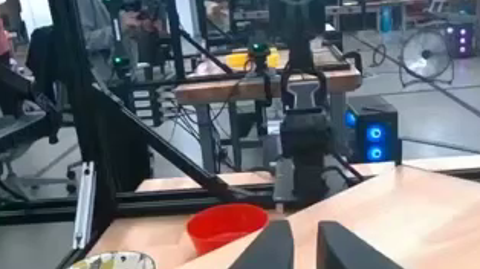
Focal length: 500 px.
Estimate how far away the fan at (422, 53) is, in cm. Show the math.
Real size ≈ 44.2 cm
Edges: (418, 29), (428, 80)
Size in pixels = √((428 - 418)² + (80 - 29)²) = 52 px
Depth = focal length · real size / size in pixels = 500 · 44.2 / 52 = 425.0 cm
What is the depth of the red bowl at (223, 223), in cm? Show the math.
Real size ≈ 10.8 cm
Edges: (191, 238), (258, 208)
Size in pixels = √((258 - 191)² + (238 - 208)²) = 73 px
Depth = focal length · real size / size in pixels = 500 · 10.8 / 73 = 74.0 cm
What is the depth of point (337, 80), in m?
1.65
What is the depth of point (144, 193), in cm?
93.4
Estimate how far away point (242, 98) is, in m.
1.78
